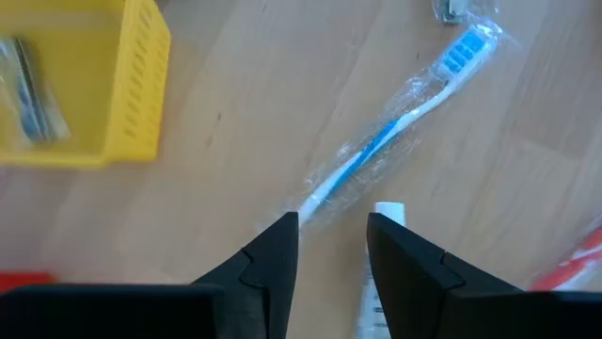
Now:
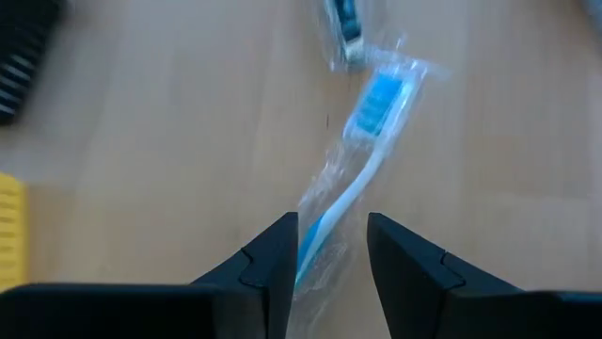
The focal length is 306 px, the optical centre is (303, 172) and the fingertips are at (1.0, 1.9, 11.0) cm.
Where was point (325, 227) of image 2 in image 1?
[400, 126]
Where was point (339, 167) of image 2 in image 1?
[420, 89]
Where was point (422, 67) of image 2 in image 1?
[502, 35]
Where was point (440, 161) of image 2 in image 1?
[493, 104]
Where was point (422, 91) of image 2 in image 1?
[498, 52]
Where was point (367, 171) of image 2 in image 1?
[439, 97]
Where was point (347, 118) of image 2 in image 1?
[436, 56]
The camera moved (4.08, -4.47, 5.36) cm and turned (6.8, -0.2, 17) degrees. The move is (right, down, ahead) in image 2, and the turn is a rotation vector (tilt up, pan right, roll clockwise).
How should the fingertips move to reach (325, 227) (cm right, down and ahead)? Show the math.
Match in image 1: (400, 126)
Lens distortion: small
Without the rotation = (400, 126) rotated by (-6.8, 0.2, -17) degrees = (387, 136)
Disparity in y = 136 − 227 = -91 px
Pixels from centre = 136 − 172 = -36 px
Depth = (focal length × move down − pixels from centre × move ahead) ÷ disparity = (306 × (-4.47) − (-36) × 5.36) ÷ (-91) = (-1367.82 − (-192.96)) ÷ (-91) = -1174.86 ÷ (-91) = 12.9 cm
Right of the camera = (x − centre x) × depth ÷ focal length = (325 − 303) × 12.9 ÷ 306 = 0.9 cm
Down from the camera = (y − centre y) × depth ÷ focal length = (227 − 172) × 12.9 ÷ 306 = 2.3 cm
Offset = (right, down, depth) − fingertips = (0.9, 2.3, 12.9) − (1.0, 1.9, 11.0) = (-0.1, 0.4, 1.9) cm
If I closed now, would that point be between the fingertips? no
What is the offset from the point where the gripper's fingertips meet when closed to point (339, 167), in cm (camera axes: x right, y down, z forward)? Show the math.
Match in image 1: (420, 89)
Lens distortion: small
Without the rotation = (420, 89) rotated by (-6.8, 0.2, -17) degrees = (394, 97)
Disparity in y = 97 − 167 = -70 px
Pixels from centre = 97 − 172 = -75 px
Depth = (focal length × move down − pixels from centre × move ahead) ÷ disparity = (306 × (-4.47) − (-75) × 5.36) ÷ (-70) = (-1367.82 − (-402)) ÷ (-70) = -965.82 ÷ (-70) = 13.8 cm
Right of the camera = (x − centre x) × depth ÷ focal length = (339 − 303) × 13.8 ÷ 306 = 1.6 cm
Down from the camera = (y − centre y) × depth ÷ focal length = (167 − 172) × 13.8 ÷ 306 = -0.2 cm
Offset = (right, down, depth) − fingertips = (1.6, -0.2, 13.8) − (1.0, 1.9, 11.0) = (0.6, -2.1, 2.8) cm
If I closed now, would that point be between the fingertips? no
